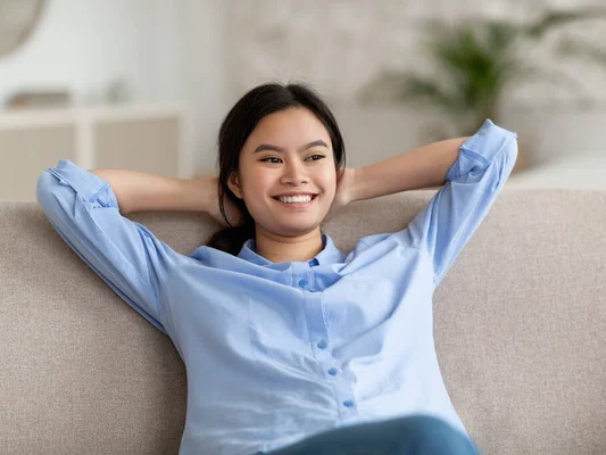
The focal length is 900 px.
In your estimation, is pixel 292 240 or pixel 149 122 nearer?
pixel 292 240

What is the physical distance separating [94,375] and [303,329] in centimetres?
40

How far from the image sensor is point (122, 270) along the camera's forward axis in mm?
1589

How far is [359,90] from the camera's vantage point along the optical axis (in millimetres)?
5256

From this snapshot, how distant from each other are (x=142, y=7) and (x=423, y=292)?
3949mm

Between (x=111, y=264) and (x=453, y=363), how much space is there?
640 mm

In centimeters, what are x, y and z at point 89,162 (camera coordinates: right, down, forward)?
(-97, -30, 411)

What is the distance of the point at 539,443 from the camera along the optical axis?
1591mm

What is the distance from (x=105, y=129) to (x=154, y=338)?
279 centimetres

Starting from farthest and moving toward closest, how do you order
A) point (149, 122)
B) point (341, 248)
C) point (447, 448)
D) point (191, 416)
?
1. point (149, 122)
2. point (341, 248)
3. point (191, 416)
4. point (447, 448)

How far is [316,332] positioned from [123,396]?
1.24 feet

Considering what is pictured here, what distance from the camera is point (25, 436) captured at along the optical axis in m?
1.58

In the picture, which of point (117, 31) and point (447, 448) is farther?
point (117, 31)

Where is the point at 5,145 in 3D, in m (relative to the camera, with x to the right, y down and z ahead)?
(-1.18, -0.33, 3.58)

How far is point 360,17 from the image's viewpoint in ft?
16.9

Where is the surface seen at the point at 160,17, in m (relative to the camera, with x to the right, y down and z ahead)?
(-0.83, -1.23, 5.30)

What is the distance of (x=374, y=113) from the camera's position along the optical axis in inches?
208

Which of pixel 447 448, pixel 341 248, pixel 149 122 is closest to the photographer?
pixel 447 448

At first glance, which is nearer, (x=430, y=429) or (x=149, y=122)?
(x=430, y=429)

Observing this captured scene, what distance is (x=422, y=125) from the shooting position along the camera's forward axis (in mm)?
5159

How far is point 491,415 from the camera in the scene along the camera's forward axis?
161 cm

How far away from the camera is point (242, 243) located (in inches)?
69.4

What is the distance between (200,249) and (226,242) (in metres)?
0.08
